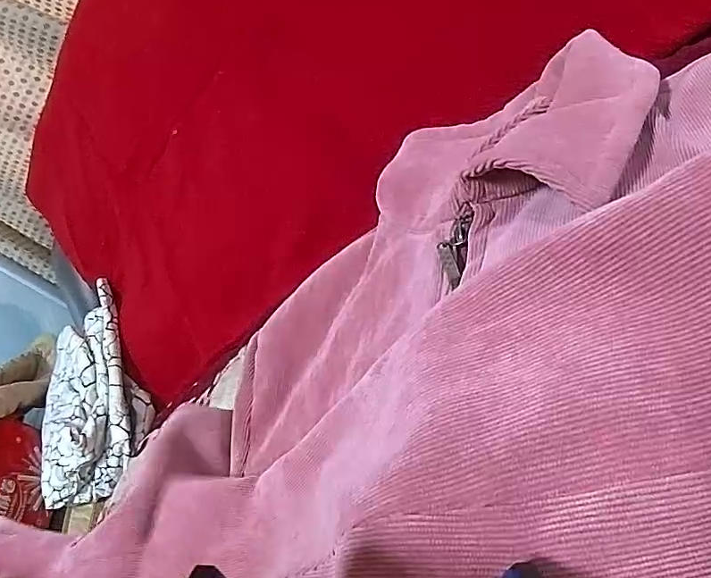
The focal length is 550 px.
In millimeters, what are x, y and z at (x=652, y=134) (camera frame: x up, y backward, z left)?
(64, -179, -108)

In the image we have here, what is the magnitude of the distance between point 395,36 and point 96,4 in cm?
46.0

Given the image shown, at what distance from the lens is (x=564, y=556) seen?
10.2 cm

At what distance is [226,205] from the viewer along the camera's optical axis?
22.28 inches

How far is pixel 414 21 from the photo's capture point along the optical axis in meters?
0.371

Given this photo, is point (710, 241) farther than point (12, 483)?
No

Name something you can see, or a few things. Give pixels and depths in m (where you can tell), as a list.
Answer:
- sleeve (100, 559)
- pink corduroy jacket (663, 379): 0.109 m

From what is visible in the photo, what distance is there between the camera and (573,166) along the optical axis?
0.171m

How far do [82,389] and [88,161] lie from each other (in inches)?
14.37

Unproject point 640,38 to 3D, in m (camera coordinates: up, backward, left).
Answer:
(0.159, -0.271, -0.162)

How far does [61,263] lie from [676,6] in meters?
1.288

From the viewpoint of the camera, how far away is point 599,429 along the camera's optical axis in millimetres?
114

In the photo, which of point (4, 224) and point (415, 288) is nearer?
point (415, 288)

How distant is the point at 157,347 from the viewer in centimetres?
75.7

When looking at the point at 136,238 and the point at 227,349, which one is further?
the point at 136,238

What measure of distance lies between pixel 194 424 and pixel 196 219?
0.345 metres

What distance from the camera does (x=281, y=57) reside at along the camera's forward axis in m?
0.459

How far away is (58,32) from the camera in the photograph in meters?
0.834
